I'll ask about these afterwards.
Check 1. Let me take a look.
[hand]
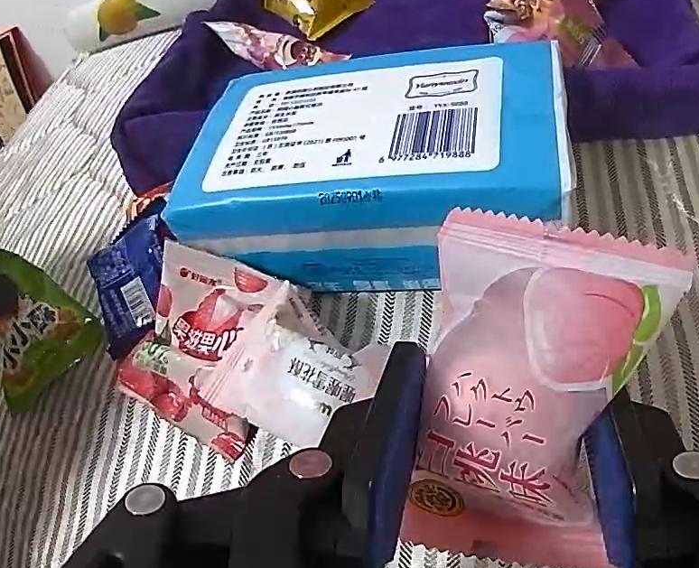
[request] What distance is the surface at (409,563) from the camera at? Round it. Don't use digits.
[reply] sixteen centimetres
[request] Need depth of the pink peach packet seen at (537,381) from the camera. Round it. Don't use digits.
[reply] nine centimetres
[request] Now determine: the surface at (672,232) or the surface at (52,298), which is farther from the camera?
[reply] the surface at (52,298)
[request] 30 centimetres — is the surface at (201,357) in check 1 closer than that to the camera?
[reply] yes
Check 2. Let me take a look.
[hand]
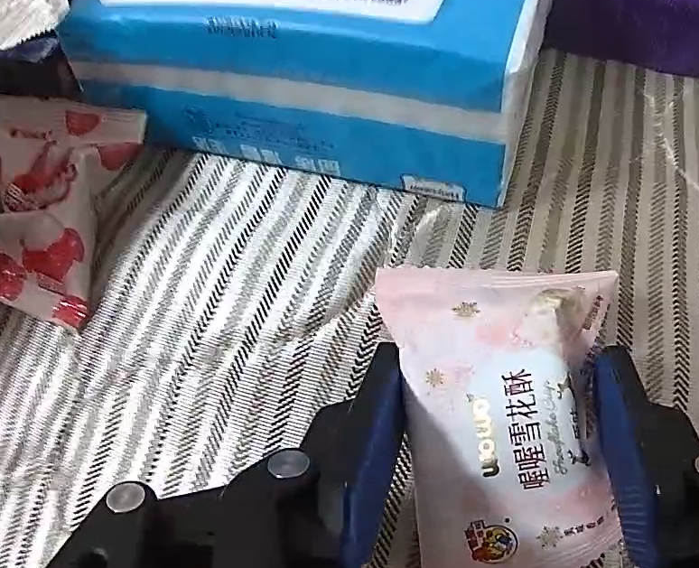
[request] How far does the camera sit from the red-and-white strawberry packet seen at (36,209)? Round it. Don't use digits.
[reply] sixteen centimetres
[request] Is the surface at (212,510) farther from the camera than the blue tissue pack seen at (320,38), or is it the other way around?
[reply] the blue tissue pack seen at (320,38)
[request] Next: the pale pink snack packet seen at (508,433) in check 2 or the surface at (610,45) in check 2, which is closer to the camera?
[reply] the pale pink snack packet seen at (508,433) in check 2
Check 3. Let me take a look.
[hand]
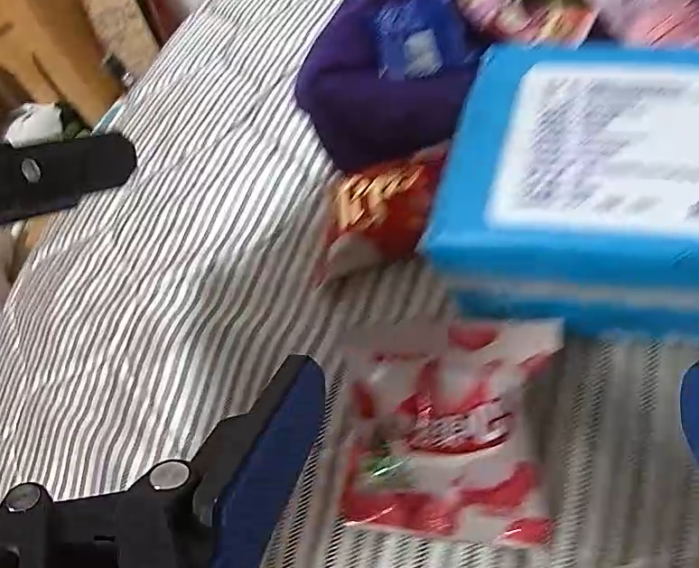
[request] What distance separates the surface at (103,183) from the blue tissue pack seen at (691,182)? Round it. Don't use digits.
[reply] seventeen centimetres
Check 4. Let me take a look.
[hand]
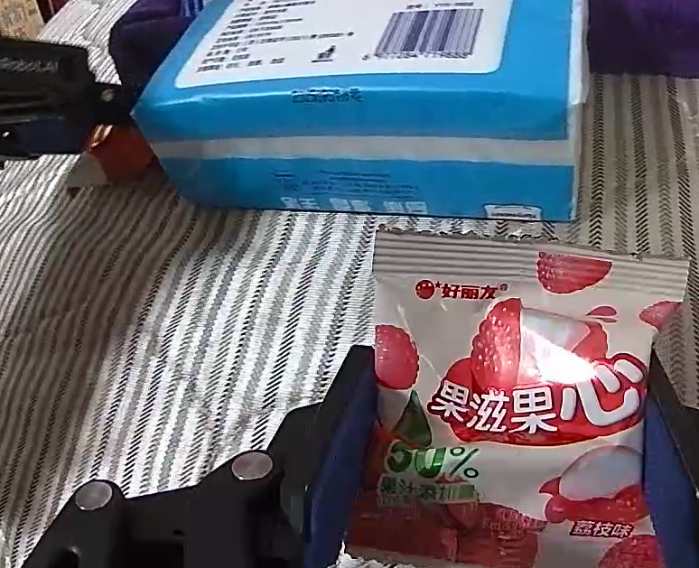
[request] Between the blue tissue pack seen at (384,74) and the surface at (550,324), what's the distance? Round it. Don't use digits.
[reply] nine centimetres
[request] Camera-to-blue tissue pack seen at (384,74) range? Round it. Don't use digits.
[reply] fifteen centimetres
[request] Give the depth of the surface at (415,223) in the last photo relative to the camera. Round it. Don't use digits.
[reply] nineteen centimetres
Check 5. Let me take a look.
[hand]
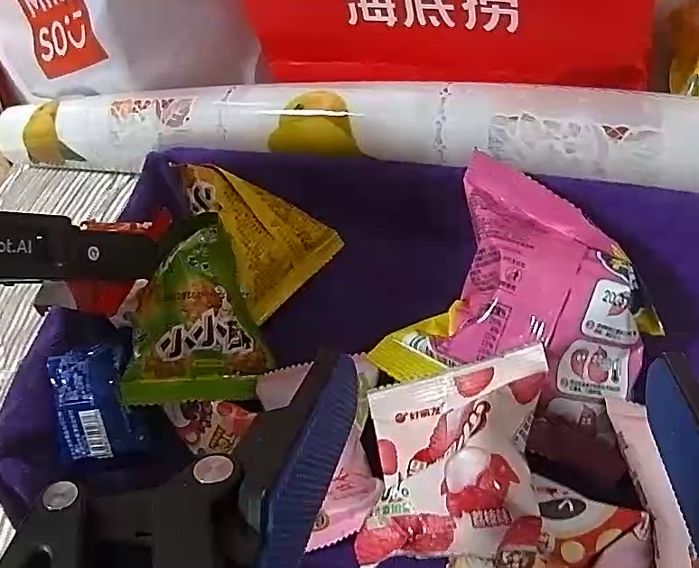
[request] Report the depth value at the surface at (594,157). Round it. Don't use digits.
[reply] twenty-two centimetres
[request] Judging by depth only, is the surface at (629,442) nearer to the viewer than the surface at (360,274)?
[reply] yes
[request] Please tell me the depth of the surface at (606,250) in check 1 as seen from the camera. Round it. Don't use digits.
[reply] ten centimetres
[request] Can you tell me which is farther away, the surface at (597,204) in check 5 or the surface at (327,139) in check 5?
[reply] the surface at (327,139) in check 5
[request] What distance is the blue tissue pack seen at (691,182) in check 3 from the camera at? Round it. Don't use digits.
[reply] thirteen centimetres
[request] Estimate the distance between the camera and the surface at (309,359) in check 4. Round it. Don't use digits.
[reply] eighteen centimetres
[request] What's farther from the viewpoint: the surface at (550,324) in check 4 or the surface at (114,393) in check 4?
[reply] the surface at (114,393) in check 4
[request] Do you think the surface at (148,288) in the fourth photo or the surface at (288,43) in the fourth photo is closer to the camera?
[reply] the surface at (288,43) in the fourth photo
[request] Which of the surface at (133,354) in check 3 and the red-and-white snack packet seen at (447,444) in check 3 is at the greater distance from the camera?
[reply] the surface at (133,354) in check 3
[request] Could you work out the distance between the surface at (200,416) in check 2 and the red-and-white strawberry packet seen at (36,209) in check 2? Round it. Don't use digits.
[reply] nine centimetres
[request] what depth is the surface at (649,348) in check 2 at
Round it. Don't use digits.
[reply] thirteen centimetres
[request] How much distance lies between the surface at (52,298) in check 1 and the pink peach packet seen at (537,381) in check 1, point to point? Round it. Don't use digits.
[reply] twenty-two centimetres
